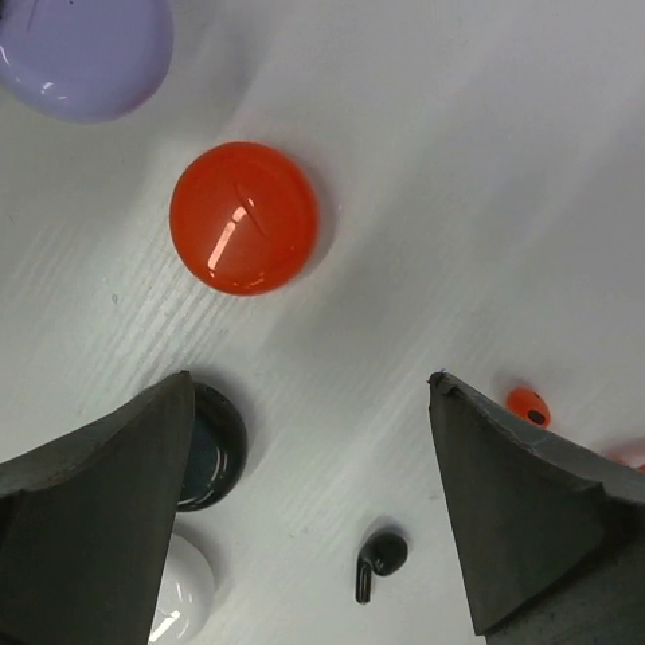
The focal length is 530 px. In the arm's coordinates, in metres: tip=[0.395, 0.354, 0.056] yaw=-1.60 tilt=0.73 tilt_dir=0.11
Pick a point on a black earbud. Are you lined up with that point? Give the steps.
Black earbud: at (384, 551)
Spot straight below the gripper: (324, 351)
Offset right in the picture: about 0.023 m
Offset up in the picture: about -0.075 m
Picture right, in the arm's axes = (cos(yaw), sin(yaw)) = (cos(-1.60), sin(-1.60)) = (-0.029, -1.000)
Picture up, in the arm's axes = (-sin(yaw), cos(yaw)) = (1.000, -0.029)
Move = offset right * picture right + offset up * picture up = 0.023 * (-0.029, -1.000) + (-0.075) * (1.000, -0.029) = (-0.076, -0.021) m
Goal = tip + move = (0.395, 0.354) + (-0.076, -0.021) = (0.319, 0.333) m
Length of the move = sqrt((-0.076)^2 + (-0.021)^2) = 0.079 m
Lined up (within 0.02 m)? 0.079 >= 0.02, so no
